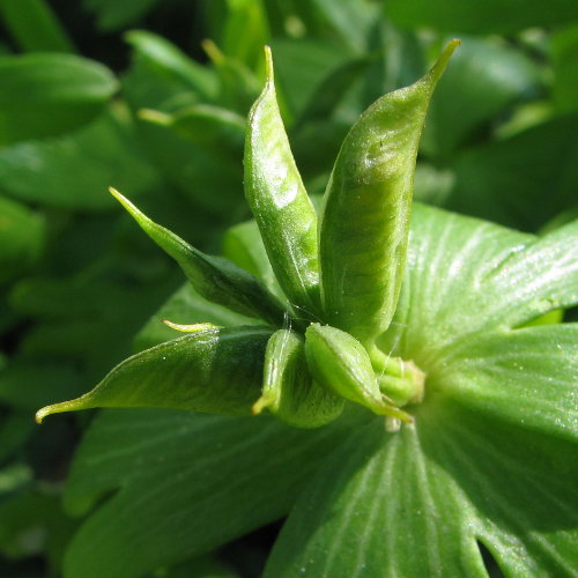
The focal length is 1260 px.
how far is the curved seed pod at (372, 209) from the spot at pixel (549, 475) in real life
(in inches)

approx. 0.7 in

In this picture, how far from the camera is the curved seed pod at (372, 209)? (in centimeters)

approx. 6.1 cm

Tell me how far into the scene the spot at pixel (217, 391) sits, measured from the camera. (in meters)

approx. 0.064 m

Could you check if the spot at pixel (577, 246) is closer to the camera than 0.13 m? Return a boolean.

true

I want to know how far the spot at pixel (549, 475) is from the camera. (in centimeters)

approx. 6.8 cm

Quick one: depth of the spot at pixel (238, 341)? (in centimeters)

approx. 6.4 cm

